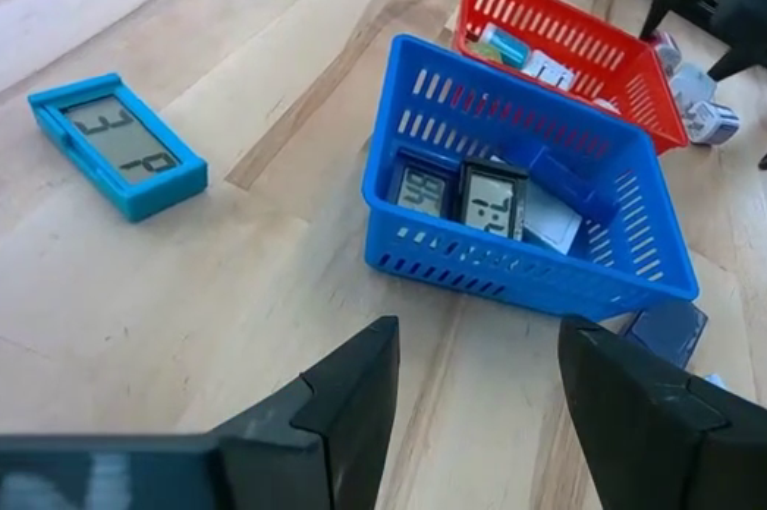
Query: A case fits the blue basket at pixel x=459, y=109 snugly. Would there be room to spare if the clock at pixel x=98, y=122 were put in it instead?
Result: yes
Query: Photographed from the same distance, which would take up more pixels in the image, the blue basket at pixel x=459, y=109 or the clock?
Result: the blue basket
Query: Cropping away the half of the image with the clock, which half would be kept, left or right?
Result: right
